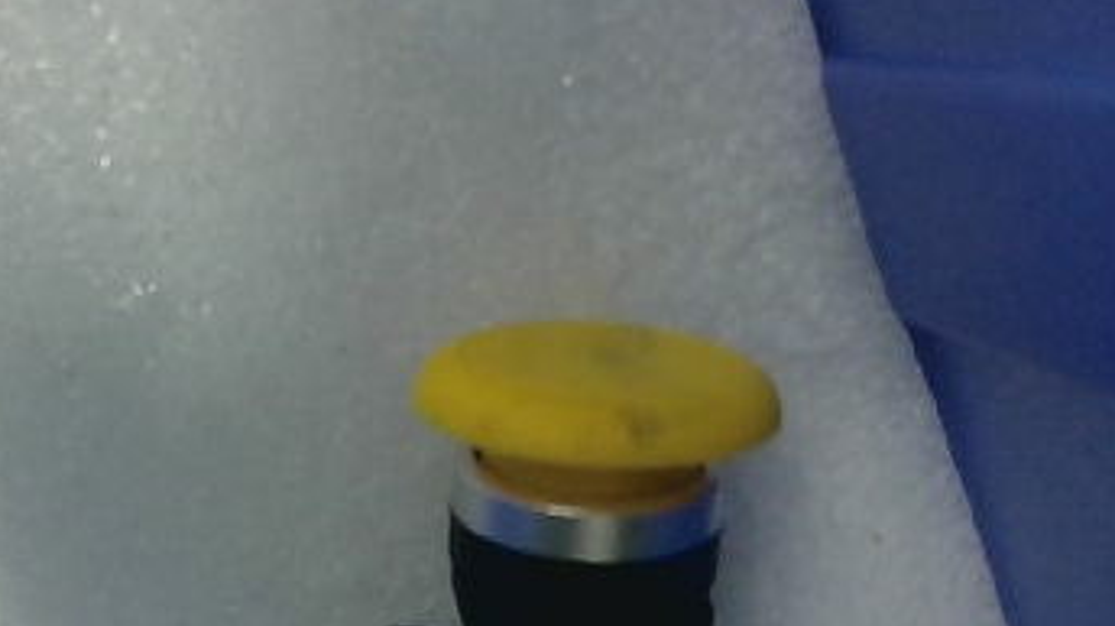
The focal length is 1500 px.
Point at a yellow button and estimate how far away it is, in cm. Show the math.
Pixel: (565, 390)
Edges: (416, 397), (776, 397)
Apparent size = 776 - 416 = 360 px
Actual size ~ 3.8 cm
Depth = focal length * actual size / apparent size = 1500 * 3.8 / 360 = 15.8 cm
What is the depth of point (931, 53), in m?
0.149
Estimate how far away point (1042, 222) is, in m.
0.138
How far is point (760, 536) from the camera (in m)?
0.187
